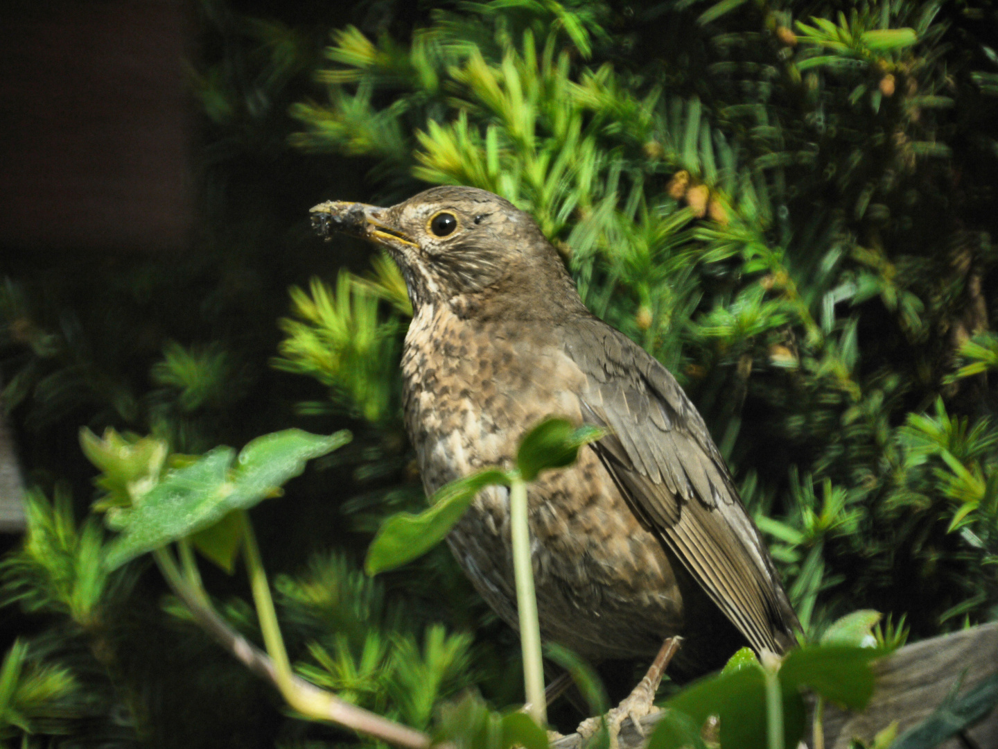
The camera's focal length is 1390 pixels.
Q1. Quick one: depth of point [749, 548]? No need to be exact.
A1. The camera is 13 inches from point [749, 548].

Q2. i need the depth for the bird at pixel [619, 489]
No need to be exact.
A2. Maybe 13 inches.

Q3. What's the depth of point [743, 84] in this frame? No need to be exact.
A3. Roughly 14 inches from the viewpoint.

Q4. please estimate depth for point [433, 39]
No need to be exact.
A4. I'd estimate 14 inches.

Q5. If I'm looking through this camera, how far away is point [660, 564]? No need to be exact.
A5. It's 13 inches away.

